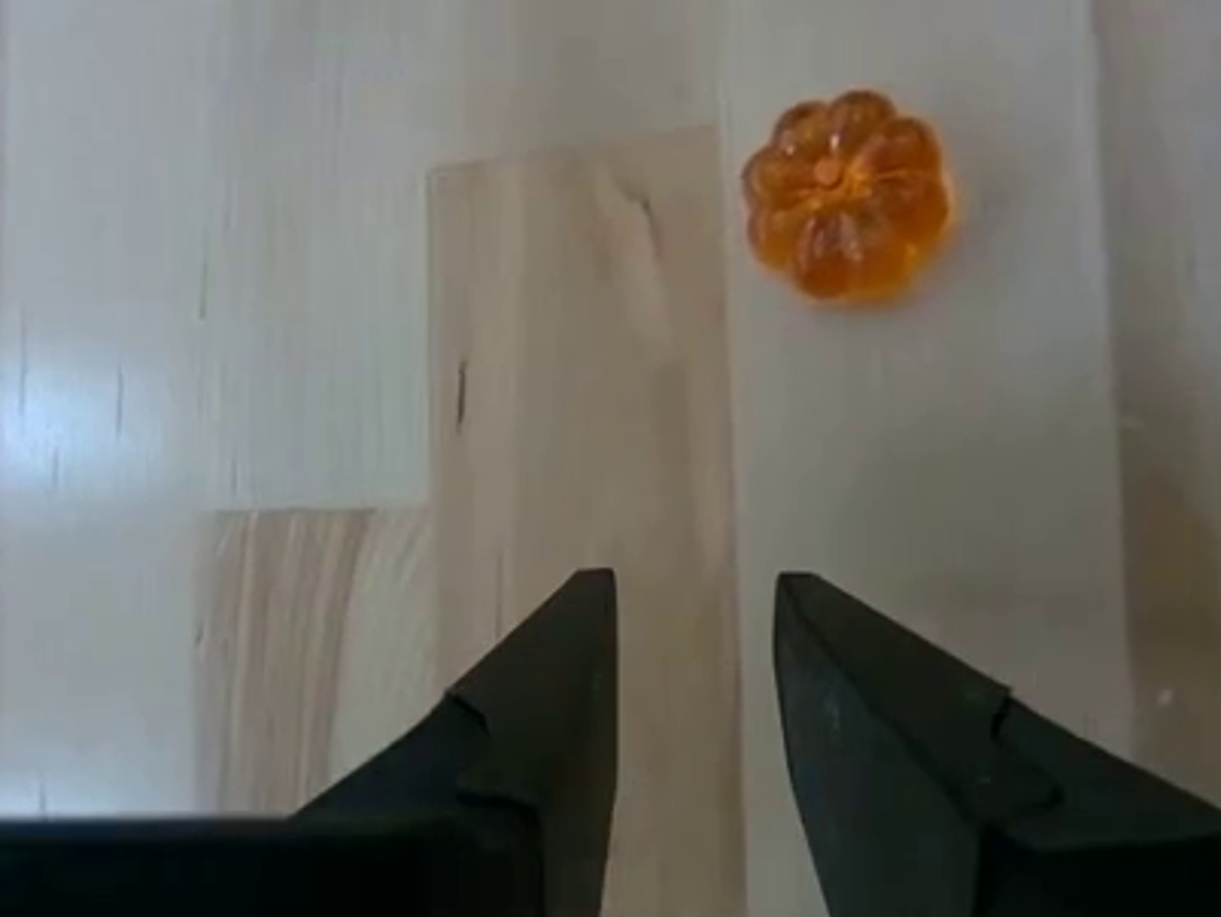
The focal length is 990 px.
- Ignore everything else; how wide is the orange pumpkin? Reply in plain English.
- Something like 2.3 cm.
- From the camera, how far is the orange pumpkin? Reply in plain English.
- Approximately 11.0 cm.
